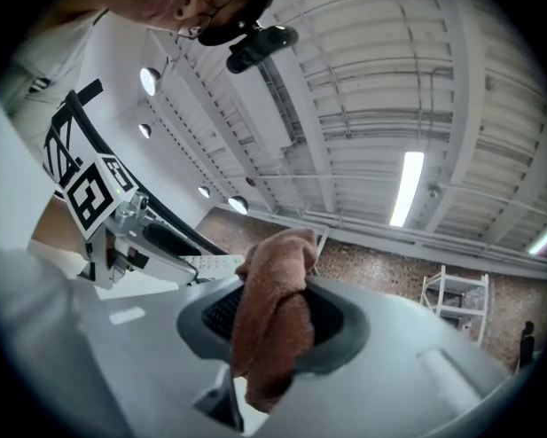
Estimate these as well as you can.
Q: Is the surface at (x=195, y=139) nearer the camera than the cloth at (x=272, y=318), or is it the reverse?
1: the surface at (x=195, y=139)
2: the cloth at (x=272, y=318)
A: 2
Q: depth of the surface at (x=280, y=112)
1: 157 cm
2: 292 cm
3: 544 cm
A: 1
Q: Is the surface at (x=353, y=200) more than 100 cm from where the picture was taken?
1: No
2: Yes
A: 2
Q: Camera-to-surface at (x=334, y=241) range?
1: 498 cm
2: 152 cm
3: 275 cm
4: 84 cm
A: 3
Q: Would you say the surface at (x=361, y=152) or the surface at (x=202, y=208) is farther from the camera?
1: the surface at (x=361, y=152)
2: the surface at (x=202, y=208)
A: 2
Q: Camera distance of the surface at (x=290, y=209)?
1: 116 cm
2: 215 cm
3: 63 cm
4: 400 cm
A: 4
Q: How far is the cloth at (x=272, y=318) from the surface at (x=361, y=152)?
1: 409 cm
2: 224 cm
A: 2
